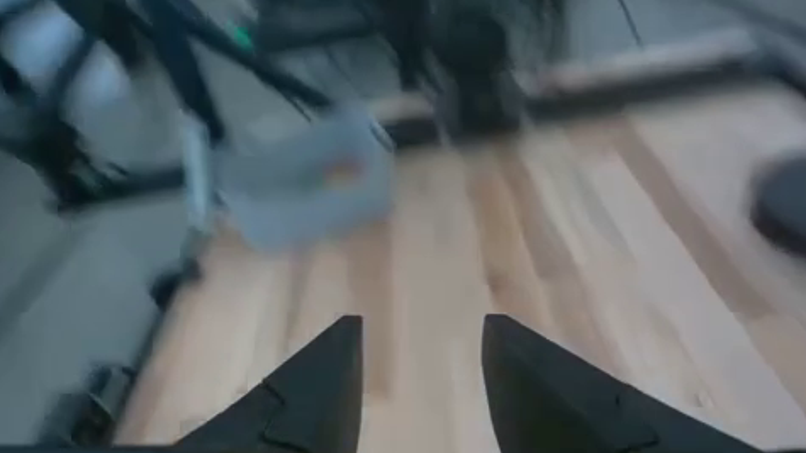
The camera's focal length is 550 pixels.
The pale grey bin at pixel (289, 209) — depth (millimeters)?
594
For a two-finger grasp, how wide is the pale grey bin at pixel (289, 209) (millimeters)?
186
